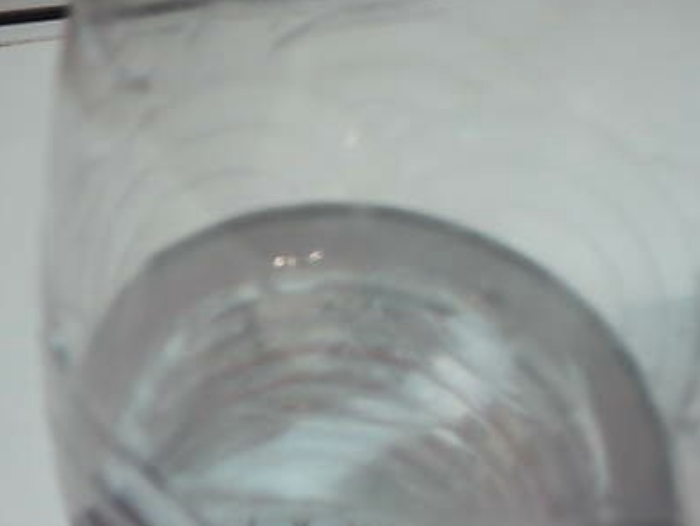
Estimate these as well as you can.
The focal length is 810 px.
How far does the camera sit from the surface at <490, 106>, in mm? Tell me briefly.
Around 386 mm.
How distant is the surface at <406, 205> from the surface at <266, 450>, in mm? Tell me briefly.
About 127 mm.
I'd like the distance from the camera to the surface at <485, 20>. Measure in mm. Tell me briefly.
451 mm or so.
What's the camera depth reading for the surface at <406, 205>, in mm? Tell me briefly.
Roughly 319 mm from the viewpoint.
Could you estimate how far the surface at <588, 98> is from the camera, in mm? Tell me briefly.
It's 408 mm away.
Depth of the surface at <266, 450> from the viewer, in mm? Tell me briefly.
Depth: 227 mm.
